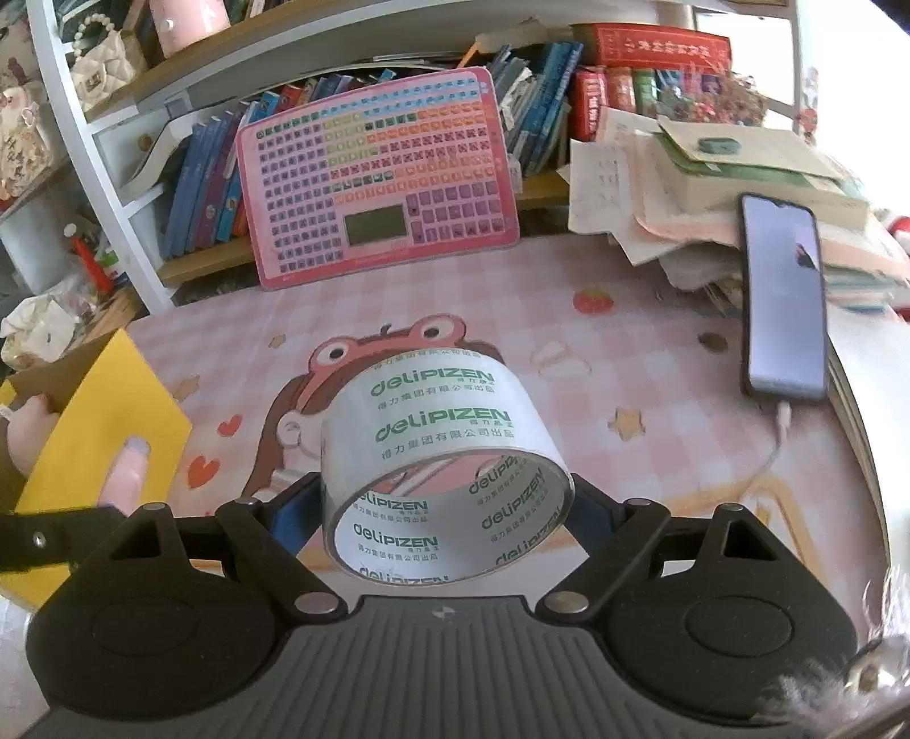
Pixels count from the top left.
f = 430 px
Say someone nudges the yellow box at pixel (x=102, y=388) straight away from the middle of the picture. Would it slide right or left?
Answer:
left
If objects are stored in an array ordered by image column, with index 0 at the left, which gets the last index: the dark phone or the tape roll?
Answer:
the dark phone
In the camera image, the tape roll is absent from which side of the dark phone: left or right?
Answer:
right
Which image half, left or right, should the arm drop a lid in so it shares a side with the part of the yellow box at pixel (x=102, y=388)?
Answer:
left
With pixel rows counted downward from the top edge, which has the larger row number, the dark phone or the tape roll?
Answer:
the tape roll
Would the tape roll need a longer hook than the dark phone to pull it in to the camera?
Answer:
no
